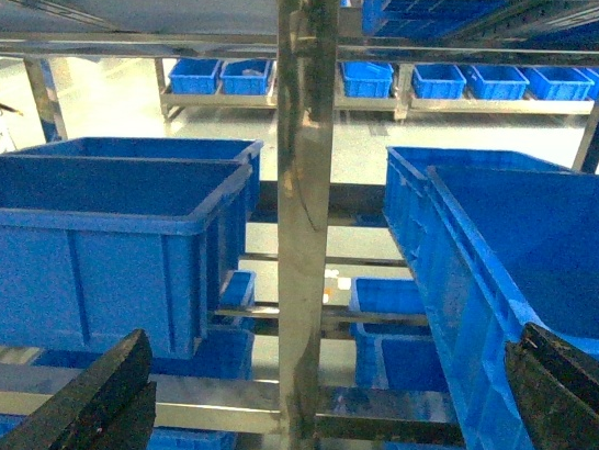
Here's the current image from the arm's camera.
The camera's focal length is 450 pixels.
**Measure the surface at (544, 407) to the surface at (479, 330), straight line. A rough figure will do.**
Straight line: 321 millimeters.

**Along the viewing direction, how far away is the surface at (544, 439)? A rough figure will do.**
90 millimeters from the camera.

**Give an estimate of the distance between the surface at (8, 245) and the surface at (442, 34). A rough figure will do.**
roughly 614 millimeters

**Depth estimate for the surface at (483, 296), please. A rough figure will do.**
It's 386 millimeters away.

**How far back from the lens is the surface at (8, 245)? A rough figure will do.**
About 450 millimeters.

**Is the surface at (544, 407) or is the surface at (479, 330) the farther one from the camera?**
Looks like the surface at (479, 330).

